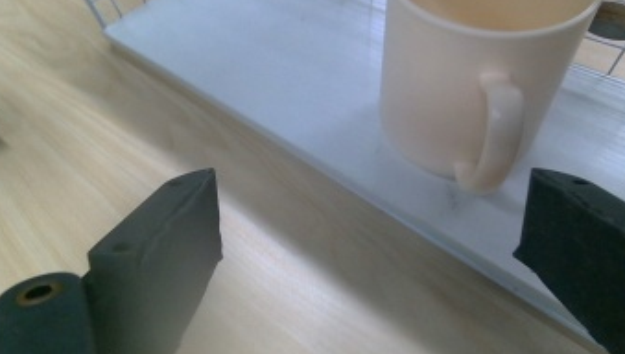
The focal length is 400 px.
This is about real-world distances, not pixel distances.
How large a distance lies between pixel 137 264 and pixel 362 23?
0.27 metres

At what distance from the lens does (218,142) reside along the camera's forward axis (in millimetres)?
260

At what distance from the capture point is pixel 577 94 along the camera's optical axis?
0.744ft

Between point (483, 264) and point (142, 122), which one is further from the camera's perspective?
point (142, 122)

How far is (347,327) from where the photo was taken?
0.608ft

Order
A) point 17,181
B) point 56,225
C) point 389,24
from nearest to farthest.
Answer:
point 389,24
point 56,225
point 17,181

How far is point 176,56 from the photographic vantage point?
291 millimetres

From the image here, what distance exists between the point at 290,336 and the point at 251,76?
0.543 feet

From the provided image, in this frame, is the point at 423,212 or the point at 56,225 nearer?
the point at 423,212

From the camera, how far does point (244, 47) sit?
0.29 metres

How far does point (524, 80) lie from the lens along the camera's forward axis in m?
0.14

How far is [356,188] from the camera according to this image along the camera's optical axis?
0.21 metres

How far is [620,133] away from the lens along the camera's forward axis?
0.682 ft

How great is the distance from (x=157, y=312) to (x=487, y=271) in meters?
0.16

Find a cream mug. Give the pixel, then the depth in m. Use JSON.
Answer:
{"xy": [483, 63], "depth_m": 0.139}

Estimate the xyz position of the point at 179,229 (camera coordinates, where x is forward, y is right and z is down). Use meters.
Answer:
(0.079, -0.025, 0.010)

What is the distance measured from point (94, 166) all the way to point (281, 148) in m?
0.12

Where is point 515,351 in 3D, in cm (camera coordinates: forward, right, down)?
(17.1, 8.8, 7.6)
